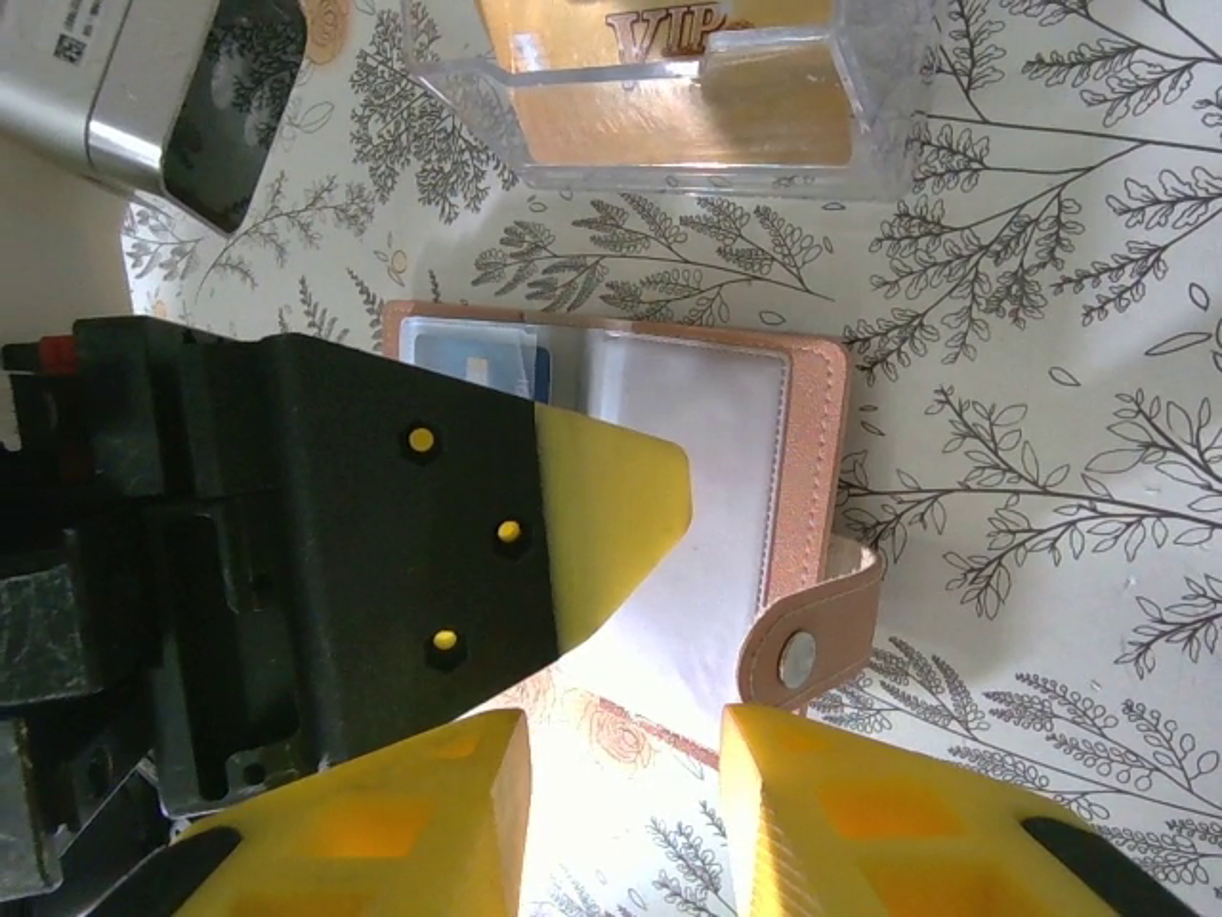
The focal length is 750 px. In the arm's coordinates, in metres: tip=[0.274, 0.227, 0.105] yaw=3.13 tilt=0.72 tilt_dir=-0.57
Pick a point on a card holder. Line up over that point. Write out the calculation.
Card holder: pixel (783, 635)
Where the gripper would land: (743, 665)
Error right in the picture ≈ 0.005 m
Error up in the picture ≈ 0.004 m
Picture right, in the arm's axes = (cos(yaw), sin(yaw)) = (cos(3.13), sin(3.13)) = (-1.000, 0.012)
Picture up, in the arm's axes = (-sin(yaw), cos(yaw)) = (-0.012, -1.000)
Move = error right × picture right + error up × picture up = 0.005 × (-1.000, 0.012) + 0.004 × (-0.012, -1.000) = (-0.005, -0.004) m
Goal = tip + move = (0.274, 0.227) + (-0.005, -0.004) = (0.269, 0.223) m
Length of the move = √((-0.005)² + (-0.004)²) = 0.006 m
Already lined up (within 0.02 m)? 0.006 < 0.02, so yes
